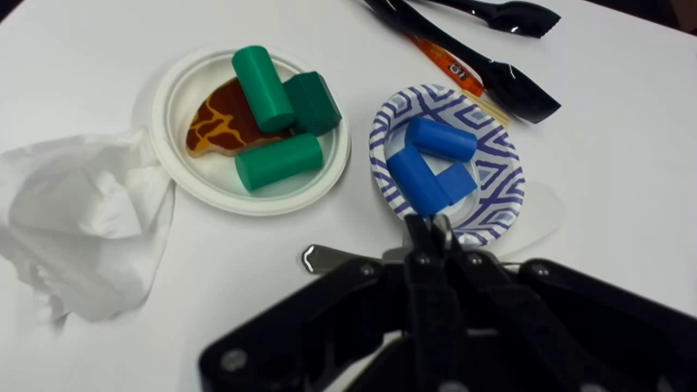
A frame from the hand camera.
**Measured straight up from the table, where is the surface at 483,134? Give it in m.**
0.032 m.

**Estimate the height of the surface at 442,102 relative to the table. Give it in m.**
0.031 m.

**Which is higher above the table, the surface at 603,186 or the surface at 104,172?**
The surface at 104,172.

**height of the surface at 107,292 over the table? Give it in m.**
0.020 m.

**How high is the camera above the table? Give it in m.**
0.288 m.

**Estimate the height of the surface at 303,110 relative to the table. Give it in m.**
0.036 m.

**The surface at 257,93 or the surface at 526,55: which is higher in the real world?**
The surface at 257,93.

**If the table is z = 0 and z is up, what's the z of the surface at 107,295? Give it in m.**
0.019 m.

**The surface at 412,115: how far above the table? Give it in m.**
0.022 m.

